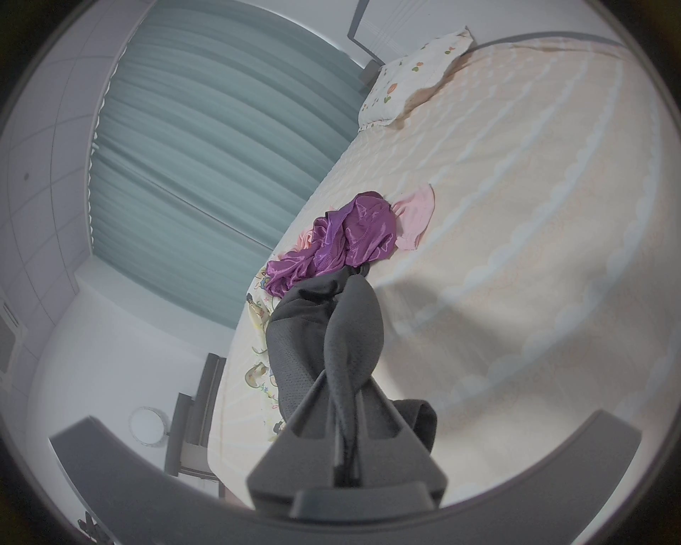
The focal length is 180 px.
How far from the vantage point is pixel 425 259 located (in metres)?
0.195

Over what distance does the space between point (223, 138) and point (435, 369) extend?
69.43 inches

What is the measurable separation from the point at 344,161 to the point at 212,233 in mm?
1481

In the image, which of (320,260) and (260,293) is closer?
(320,260)

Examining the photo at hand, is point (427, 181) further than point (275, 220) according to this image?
No

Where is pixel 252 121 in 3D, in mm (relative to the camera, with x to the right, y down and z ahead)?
(-651, -1128, 1043)

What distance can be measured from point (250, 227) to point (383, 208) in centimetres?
164.2

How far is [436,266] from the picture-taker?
179 mm

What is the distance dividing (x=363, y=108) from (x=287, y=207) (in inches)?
39.40

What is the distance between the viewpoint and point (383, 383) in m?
0.165

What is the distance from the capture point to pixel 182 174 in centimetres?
115.8

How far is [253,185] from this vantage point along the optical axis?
135.9 cm

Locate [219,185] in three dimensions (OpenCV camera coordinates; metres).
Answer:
(-1.024, -0.746, 1.298)

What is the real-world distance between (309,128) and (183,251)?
69.86 inches

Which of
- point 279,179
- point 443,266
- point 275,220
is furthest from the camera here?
point 275,220

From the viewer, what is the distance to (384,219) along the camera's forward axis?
0.243 m

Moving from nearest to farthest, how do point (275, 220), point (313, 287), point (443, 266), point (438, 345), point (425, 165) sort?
point (438, 345), point (443, 266), point (313, 287), point (425, 165), point (275, 220)

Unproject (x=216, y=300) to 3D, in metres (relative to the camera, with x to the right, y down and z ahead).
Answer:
(-1.617, 0.358, 2.130)

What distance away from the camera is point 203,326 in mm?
2188

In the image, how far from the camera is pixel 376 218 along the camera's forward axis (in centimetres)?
24.7

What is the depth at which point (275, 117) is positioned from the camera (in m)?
1.059

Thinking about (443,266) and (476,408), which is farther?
(443,266)

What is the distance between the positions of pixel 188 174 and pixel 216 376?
91.07 inches
